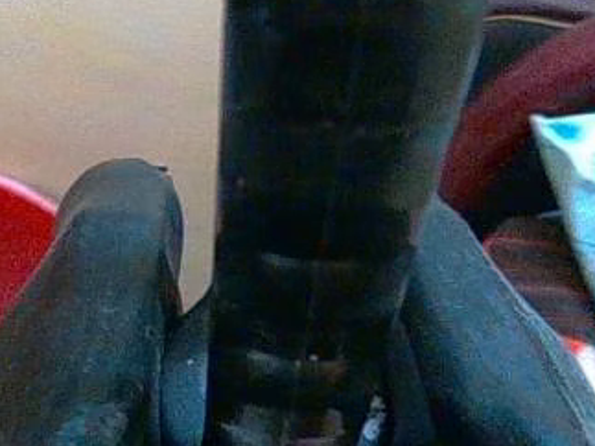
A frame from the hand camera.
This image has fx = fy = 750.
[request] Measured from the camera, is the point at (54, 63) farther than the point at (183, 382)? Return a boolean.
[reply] True
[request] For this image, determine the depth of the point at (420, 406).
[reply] It's about 6.7 centimetres away.
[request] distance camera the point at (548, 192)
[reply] Somewhere near 50.8 centimetres.
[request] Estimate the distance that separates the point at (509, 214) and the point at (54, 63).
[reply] approx 37.2 centimetres
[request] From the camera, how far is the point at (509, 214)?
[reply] The camera is 52.8 centimetres from the point at (509, 214).
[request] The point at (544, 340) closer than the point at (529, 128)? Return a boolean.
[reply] True
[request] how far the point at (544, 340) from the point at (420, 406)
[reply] roughly 1.2 centimetres
